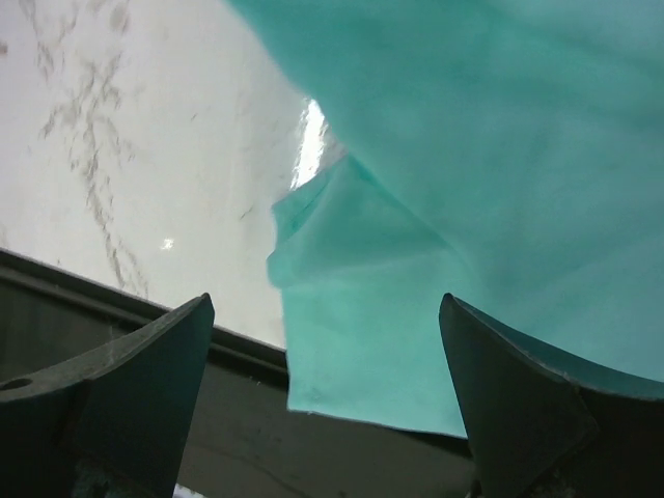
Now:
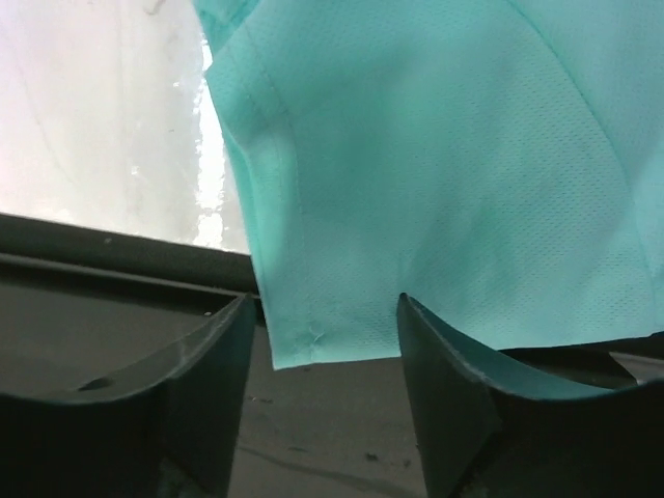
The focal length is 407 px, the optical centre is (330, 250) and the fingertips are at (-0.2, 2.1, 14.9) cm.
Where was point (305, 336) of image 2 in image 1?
[309, 394]
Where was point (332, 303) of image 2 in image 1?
[329, 378]
